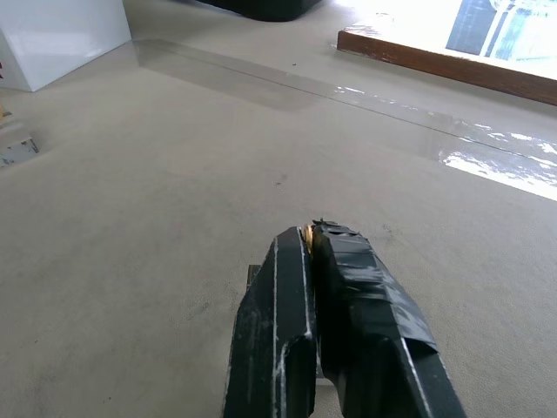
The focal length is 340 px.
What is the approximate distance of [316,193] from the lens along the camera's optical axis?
155mm

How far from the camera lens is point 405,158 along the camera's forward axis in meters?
0.17

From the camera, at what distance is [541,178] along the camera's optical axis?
6.51 inches

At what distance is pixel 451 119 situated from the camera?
0.665ft

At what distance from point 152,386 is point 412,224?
0.367 ft

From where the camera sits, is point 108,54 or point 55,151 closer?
point 55,151

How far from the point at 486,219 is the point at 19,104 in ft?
0.91

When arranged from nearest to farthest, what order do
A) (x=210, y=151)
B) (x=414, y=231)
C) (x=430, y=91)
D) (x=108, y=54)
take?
(x=414, y=231)
(x=210, y=151)
(x=430, y=91)
(x=108, y=54)

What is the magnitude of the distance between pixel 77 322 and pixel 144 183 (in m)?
0.07

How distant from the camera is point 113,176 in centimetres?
16.3

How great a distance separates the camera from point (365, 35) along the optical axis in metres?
0.27

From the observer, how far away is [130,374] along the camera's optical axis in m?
0.10

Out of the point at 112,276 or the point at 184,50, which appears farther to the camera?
the point at 184,50

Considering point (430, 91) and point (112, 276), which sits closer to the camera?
point (112, 276)

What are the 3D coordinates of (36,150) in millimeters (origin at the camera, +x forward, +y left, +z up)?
(177, 124, 32)

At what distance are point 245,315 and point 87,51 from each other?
29.6 cm

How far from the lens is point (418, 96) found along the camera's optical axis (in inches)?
8.88

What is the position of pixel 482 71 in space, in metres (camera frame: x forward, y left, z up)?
(0.229, -0.141, 0.094)

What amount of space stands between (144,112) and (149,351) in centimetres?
15.2

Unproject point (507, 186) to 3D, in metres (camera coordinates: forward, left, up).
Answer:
(0.161, -0.111, 0.011)

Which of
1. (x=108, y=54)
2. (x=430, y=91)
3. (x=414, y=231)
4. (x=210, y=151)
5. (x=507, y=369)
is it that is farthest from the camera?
(x=108, y=54)

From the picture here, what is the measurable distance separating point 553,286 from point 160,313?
0.14 meters

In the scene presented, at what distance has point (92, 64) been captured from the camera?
0.28 meters
